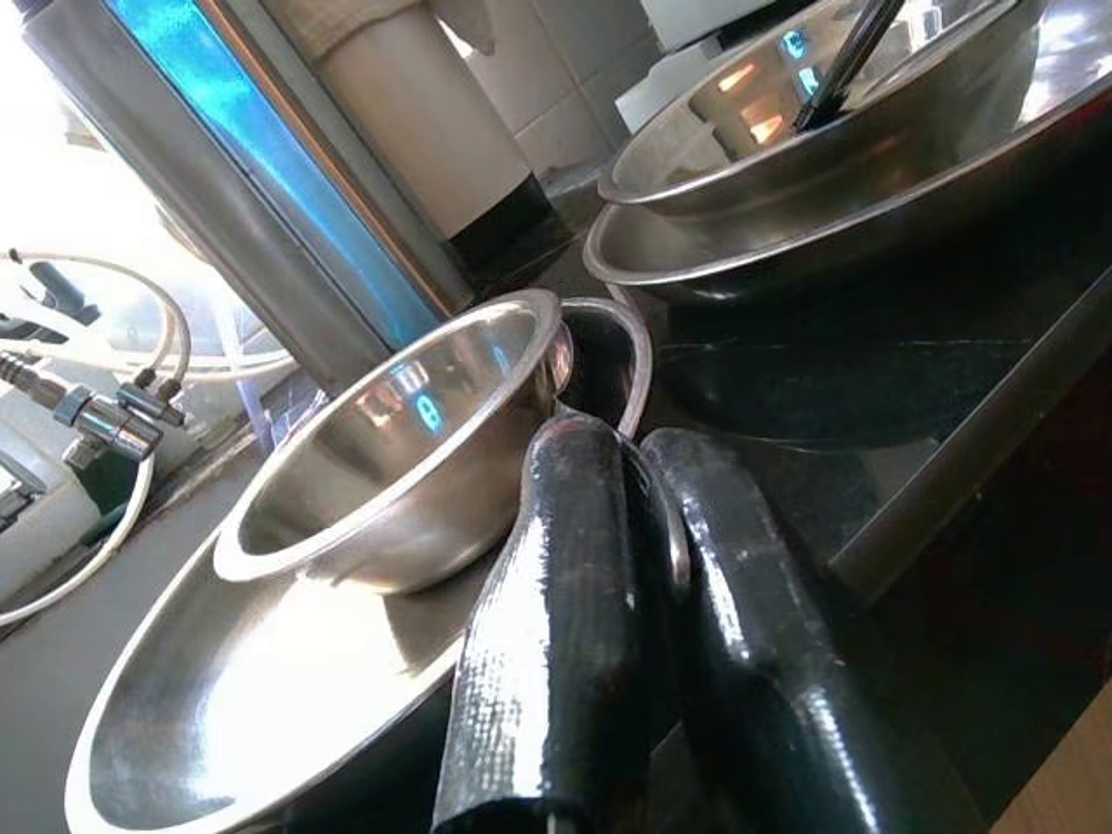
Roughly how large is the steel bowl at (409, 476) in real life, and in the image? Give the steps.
Real size ≈ 9.3 cm
Edge pixels: (281, 572), (569, 357)
Apparent size = sqrt((569 - 281)^2 + (572 - 357)^2) = 359 px
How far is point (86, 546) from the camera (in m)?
0.539
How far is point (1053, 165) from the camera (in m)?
0.167
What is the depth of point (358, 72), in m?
0.454
